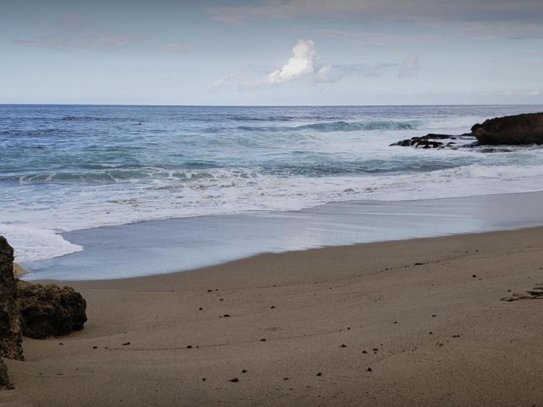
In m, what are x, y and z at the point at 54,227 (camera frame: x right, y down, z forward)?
(-3.56, 0.40, 10.12)

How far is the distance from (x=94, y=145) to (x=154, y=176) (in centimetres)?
1217

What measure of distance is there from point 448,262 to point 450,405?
414 cm

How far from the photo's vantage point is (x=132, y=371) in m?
3.51

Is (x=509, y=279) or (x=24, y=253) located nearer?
(x=509, y=279)

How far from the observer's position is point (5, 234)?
30.7 feet

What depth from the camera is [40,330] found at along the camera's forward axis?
4723 millimetres

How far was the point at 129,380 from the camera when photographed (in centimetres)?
331

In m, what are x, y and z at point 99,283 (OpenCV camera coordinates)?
(-1.85, 0.86, 6.64)

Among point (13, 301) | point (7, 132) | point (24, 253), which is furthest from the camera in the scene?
point (7, 132)

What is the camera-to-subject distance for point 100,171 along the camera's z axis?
65.0 ft

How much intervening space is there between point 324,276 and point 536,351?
3306 millimetres

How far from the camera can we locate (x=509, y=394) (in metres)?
3.05

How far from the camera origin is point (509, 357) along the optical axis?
11.3 feet

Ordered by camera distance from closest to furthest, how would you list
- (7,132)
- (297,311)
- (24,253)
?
(297,311)
(24,253)
(7,132)

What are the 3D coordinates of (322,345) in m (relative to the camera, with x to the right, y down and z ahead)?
(0.32, 0.90, 3.92)

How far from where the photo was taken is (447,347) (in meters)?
3.63

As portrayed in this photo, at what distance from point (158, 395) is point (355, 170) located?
1850 cm

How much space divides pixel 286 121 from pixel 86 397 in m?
65.2

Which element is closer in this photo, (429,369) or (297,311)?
(429,369)

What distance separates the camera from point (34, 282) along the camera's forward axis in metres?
6.66

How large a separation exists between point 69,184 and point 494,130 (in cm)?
2065

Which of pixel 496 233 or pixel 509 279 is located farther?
pixel 496 233
